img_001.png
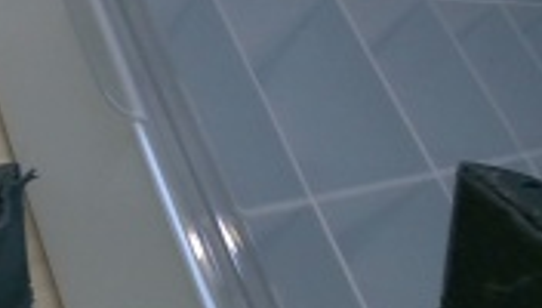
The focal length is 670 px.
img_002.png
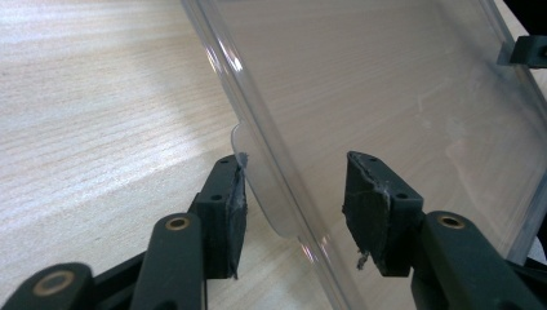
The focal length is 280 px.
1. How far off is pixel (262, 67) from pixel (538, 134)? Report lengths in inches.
12.4 inches.
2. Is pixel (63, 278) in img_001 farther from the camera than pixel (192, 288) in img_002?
Yes.
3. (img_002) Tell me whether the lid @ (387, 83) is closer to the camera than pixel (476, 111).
Yes.
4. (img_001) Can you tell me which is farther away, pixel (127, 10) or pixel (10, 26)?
Pixel (10, 26).
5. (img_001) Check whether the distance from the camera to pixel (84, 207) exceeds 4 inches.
Yes.
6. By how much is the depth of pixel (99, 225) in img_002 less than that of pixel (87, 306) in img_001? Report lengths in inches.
3.5 inches.
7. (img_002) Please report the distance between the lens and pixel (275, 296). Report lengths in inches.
4.1 inches.
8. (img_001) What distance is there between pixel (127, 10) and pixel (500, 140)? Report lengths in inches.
6.3 inches.
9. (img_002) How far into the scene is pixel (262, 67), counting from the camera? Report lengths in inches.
5.7 inches.
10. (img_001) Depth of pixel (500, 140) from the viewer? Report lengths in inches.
10.1 inches.
